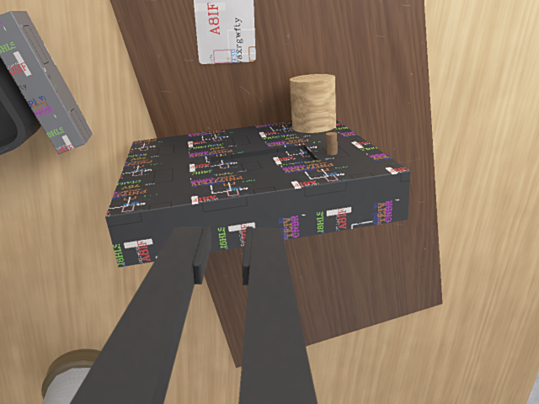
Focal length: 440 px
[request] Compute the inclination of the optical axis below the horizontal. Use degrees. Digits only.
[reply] 64
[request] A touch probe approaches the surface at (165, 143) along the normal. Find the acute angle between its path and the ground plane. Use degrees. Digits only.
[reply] 0
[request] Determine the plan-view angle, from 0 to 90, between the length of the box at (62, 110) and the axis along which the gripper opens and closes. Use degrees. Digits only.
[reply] 70
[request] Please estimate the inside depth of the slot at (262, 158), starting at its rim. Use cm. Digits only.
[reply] 0.4
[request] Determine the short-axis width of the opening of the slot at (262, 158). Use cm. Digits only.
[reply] 4.4
